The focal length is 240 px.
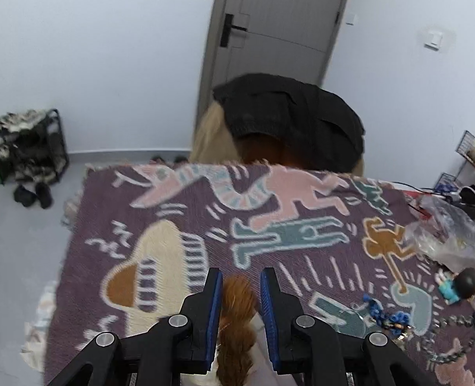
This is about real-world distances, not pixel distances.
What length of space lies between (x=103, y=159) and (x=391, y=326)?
191.2cm

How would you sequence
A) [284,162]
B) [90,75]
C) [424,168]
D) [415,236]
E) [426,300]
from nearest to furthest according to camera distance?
[426,300], [415,236], [284,162], [424,168], [90,75]

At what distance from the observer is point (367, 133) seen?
3.994ft

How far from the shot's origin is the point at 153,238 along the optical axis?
33.6cm

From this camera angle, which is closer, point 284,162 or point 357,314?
point 357,314

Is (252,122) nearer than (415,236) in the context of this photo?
No

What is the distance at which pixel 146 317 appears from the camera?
241mm

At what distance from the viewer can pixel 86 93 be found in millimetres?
1298

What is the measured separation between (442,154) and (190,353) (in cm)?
115.0

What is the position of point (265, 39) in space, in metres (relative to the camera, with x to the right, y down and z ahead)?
(0.179, -1.016, 1.355)

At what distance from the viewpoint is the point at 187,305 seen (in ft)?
0.281

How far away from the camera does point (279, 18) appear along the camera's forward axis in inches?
49.96

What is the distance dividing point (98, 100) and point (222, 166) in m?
1.398

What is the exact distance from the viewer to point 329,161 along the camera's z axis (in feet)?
2.139

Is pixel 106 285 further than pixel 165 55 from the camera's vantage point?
No

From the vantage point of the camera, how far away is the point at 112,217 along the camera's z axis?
13.69 inches

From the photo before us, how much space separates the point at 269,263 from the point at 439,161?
0.966m

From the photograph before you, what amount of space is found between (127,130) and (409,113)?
173.9 cm

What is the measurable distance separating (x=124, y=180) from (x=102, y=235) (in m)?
0.127

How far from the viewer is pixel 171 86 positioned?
1451mm

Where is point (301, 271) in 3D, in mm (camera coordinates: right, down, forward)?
(94, 116, 336)

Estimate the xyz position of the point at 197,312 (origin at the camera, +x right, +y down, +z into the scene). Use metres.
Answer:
(-0.015, 0.044, 0.081)

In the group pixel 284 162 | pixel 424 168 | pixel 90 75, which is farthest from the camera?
pixel 90 75
